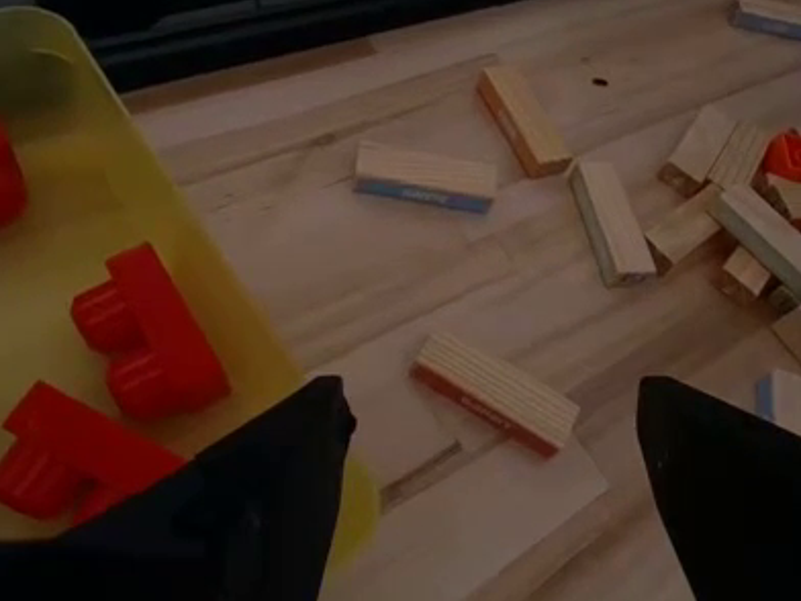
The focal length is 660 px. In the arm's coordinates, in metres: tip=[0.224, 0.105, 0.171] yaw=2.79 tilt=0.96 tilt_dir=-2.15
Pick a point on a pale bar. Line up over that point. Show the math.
Pale bar: at (493, 391)
Where the gripper would land: (359, 558)
Error right in the image ≈ 0.064 m
Error up in the image ≈ 0.082 m
Image right, in the arm's axes = (cos(yaw), sin(yaw)) = (cos(2.79), sin(2.79)) = (-0.939, 0.344)
Image up, in the arm's axes = (-sin(yaw), cos(yaw)) = (-0.344, -0.939)
Move = error right * image right + error up * image up = 0.064 * (-0.939, 0.344) + 0.082 * (-0.344, -0.939) = (-0.088, -0.055) m
Target = tip + move = (0.224, 0.105) + (-0.088, -0.055) = (0.136, 0.050) m
Distance to move = sqrt((-0.088)^2 + (-0.055)^2) = 0.104 m
Already lined up (within 0.02 m)? 0.104 >= 0.02, so no
